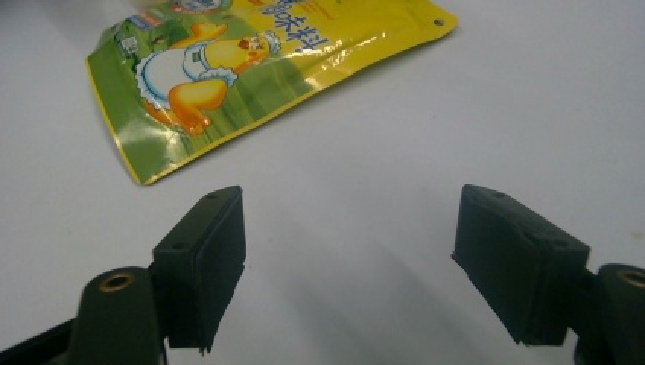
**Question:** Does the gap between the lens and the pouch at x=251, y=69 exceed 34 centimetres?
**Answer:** No

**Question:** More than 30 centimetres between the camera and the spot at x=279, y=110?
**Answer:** No

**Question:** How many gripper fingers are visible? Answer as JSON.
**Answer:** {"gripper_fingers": 2}

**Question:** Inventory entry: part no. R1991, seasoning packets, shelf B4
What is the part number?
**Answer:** The part number is R1991.

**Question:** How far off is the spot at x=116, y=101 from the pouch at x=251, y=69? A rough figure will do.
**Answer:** 7 centimetres

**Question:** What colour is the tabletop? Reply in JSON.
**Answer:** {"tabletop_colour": "white"}

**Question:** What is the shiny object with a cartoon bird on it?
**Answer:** A seasoning pouch

